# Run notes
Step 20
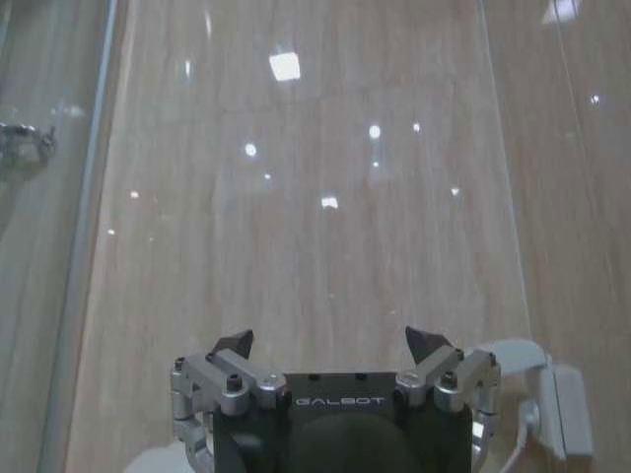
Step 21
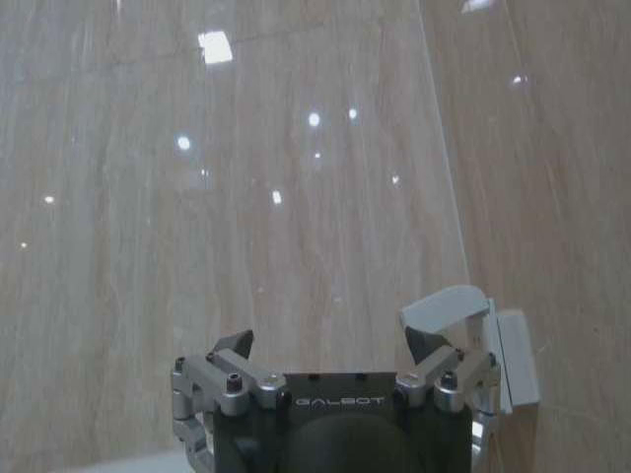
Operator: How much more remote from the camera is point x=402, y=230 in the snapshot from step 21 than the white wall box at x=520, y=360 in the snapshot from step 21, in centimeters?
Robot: 16.3
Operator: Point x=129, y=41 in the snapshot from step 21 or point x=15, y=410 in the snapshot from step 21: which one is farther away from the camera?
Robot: point x=129, y=41 in the snapshot from step 21
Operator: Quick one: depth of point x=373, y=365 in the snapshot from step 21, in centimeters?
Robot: 53.5
